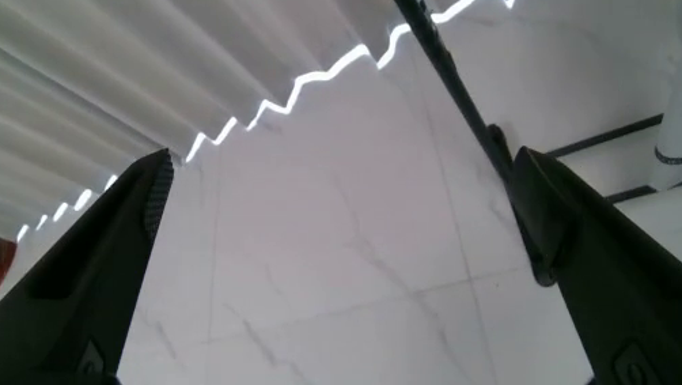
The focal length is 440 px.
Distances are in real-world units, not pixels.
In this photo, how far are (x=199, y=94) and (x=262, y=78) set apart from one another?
0.236 metres

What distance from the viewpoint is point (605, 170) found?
994mm

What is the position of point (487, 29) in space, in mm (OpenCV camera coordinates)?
(424, -479, 1303)

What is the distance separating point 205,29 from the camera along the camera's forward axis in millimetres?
1288

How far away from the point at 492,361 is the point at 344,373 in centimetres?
34.8

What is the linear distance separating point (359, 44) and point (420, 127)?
1.257ft

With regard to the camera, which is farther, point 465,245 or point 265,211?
point 265,211

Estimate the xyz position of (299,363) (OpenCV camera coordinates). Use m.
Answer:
(-0.111, 0.446, 1.154)

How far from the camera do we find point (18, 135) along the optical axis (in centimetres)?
152.6

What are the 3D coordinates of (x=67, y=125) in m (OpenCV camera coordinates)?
(-1.009, -0.244, 1.518)

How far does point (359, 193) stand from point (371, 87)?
1.246 ft

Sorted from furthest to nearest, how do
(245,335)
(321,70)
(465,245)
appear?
1. (321,70)
2. (245,335)
3. (465,245)

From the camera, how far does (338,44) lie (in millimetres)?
1444

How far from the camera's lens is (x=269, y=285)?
1301 mm

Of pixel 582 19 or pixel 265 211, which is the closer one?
pixel 582 19

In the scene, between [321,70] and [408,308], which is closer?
[408,308]

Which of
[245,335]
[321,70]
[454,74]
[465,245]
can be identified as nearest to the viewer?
[454,74]

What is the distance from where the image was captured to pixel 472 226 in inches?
42.76

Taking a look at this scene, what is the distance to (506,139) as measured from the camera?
1132mm

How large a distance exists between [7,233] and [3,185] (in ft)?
1.594

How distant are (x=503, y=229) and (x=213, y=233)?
3.085 ft

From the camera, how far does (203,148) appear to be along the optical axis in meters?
1.748

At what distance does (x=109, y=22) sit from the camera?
119.7cm
